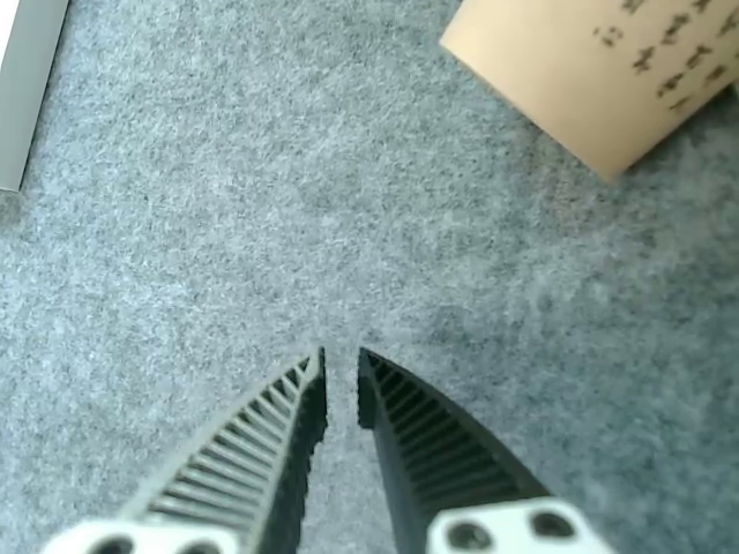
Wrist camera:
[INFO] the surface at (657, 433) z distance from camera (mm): 124
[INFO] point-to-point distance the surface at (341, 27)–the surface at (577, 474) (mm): 158
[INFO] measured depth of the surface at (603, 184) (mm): 139
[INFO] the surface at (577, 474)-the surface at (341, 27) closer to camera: surface at (577, 474)
